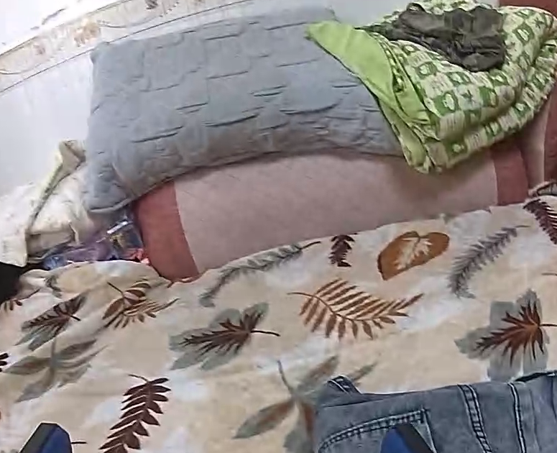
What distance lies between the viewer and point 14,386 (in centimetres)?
53.0

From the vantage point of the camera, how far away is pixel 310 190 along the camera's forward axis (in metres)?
0.817

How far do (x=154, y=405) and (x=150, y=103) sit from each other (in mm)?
571

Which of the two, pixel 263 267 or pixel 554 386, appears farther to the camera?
pixel 263 267

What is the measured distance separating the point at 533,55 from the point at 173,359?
852 millimetres

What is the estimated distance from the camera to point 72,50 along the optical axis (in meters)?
0.954

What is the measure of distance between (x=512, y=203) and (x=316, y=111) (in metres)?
0.448

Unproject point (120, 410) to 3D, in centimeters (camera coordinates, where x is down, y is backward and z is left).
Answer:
(21.9, -47.1, 18.9)

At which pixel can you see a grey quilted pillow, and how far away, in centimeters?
[218,103], 78.6 centimeters

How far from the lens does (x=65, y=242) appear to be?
82.4cm

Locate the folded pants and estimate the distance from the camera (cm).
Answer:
[462, 437], 29.1 cm

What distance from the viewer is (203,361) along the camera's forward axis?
21.26 inches

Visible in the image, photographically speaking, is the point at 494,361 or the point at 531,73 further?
the point at 531,73

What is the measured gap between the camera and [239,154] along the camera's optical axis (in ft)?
2.649

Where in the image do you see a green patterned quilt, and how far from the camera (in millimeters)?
(463, 89), 690 millimeters

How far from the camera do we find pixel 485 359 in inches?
17.45

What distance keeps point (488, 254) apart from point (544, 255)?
9.5 cm

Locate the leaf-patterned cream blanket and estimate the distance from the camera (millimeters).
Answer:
(369, 312), 578 millimeters

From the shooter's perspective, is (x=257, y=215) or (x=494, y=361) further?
(x=257, y=215)

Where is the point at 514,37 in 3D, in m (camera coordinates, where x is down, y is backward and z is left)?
(-0.385, -0.713, -0.459)

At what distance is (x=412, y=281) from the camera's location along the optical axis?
2.047 feet
